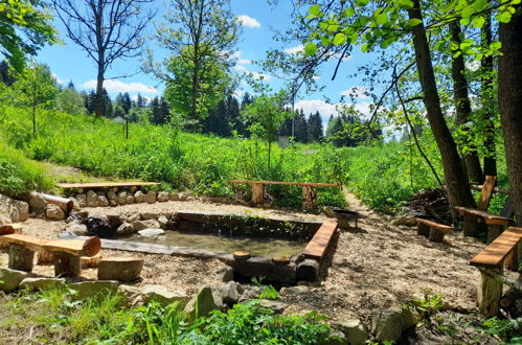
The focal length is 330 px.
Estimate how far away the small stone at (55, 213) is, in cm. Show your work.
Endpoints: (45, 214), (64, 214)
Real span ~ 31.2 cm
Apparent span = 64 - 45 = 19 px
Depth = focal length * real span / apparent span = 330 * 31.2 / 19 = 541.9 cm
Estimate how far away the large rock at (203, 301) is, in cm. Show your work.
Endpoints: (183, 312), (215, 299)
Real span ~ 23.3 cm
Apparent span = sqrt((215 - 183)**2 + (312 - 299)**2) = 35 px
Depth = focal length * real span / apparent span = 330 * 23.3 / 35 = 219.7 cm
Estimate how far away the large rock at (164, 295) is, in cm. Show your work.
Endpoints: (140, 290), (189, 299)
Real span ~ 37.8 cm
Apparent span = sqrt((189 - 140)**2 + (299 - 290)**2) = 50 px
Depth = focal length * real span / apparent span = 330 * 37.8 / 50 = 249.5 cm
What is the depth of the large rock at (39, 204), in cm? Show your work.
Endpoints: (37, 193), (37, 216)
Real span ~ 35.9 cm
Apparent span = 216 - 193 = 23 px
Depth = focal length * real span / apparent span = 330 * 35.9 / 23 = 515.1 cm
